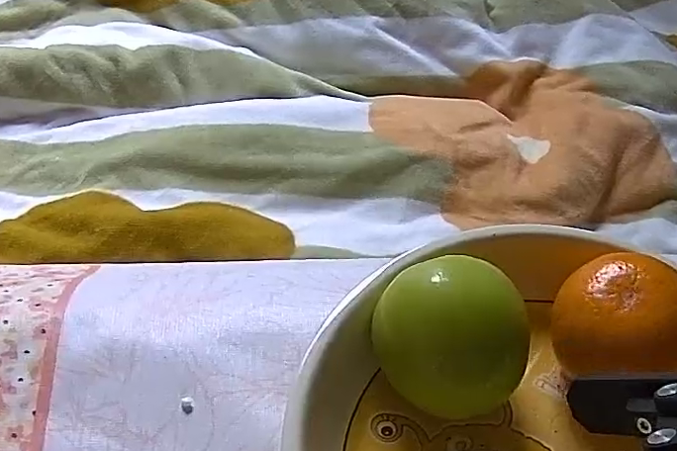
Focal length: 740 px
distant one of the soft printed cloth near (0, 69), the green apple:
soft printed cloth
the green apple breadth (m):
0.053
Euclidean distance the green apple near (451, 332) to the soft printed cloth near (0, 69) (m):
0.624
